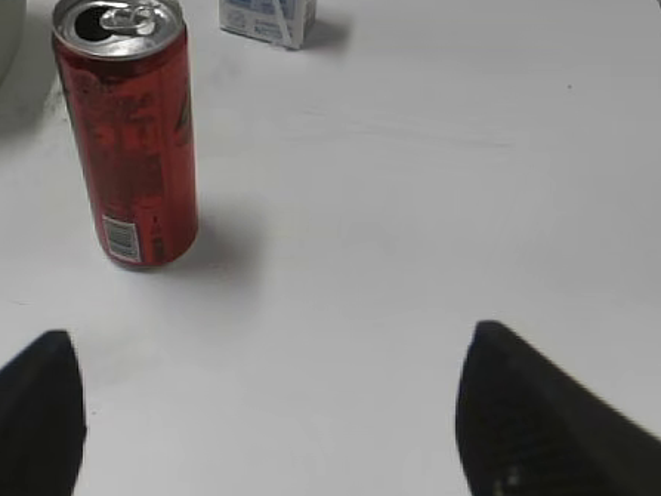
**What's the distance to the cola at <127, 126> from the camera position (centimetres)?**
30

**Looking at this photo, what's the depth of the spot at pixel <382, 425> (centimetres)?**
34

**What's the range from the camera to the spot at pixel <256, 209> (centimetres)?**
41

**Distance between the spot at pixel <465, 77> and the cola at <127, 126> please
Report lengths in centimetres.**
28

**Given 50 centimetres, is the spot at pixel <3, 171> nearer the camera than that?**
Yes

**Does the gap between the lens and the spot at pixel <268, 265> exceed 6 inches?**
Yes

